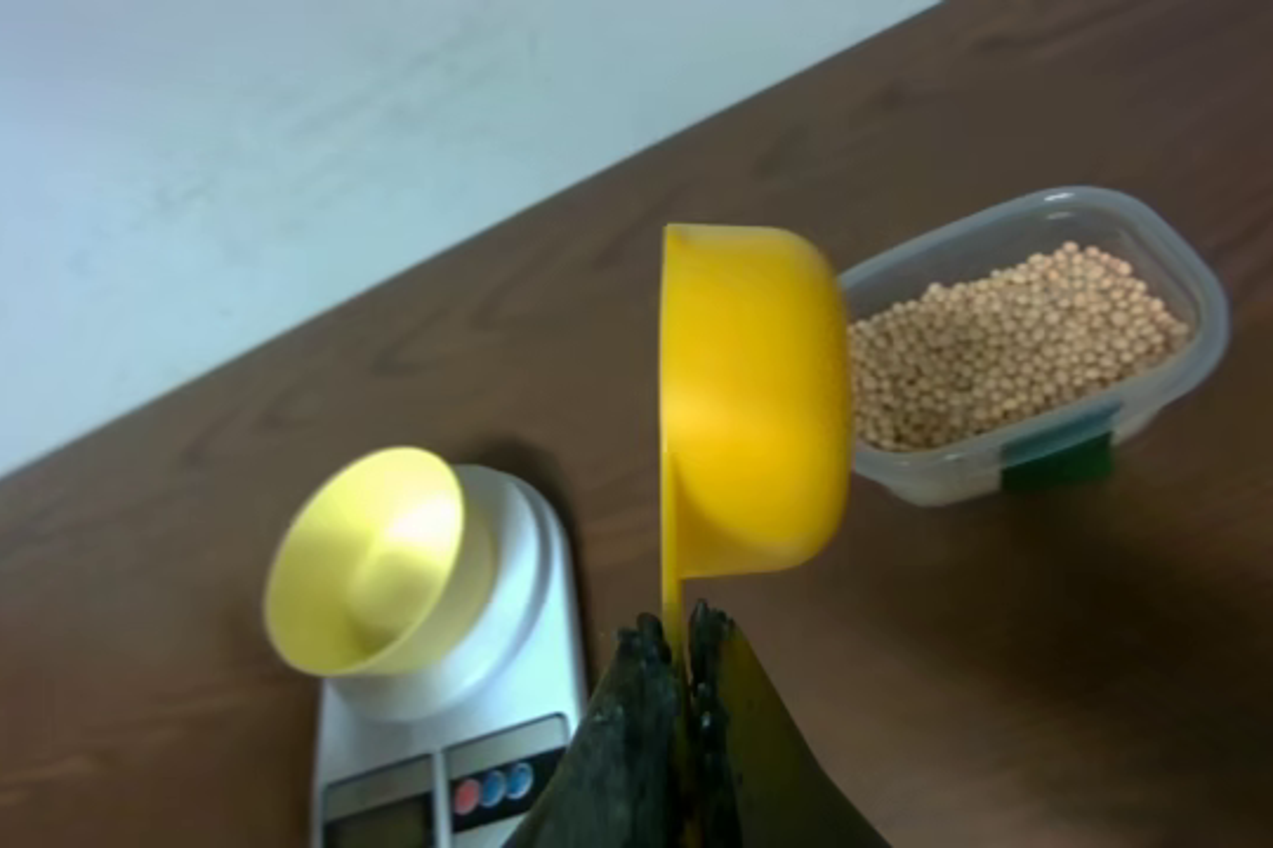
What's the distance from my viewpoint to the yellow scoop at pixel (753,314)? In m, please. around 0.100 meters
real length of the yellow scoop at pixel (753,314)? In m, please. around 0.049 meters
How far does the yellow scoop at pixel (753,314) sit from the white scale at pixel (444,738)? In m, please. around 0.338 meters
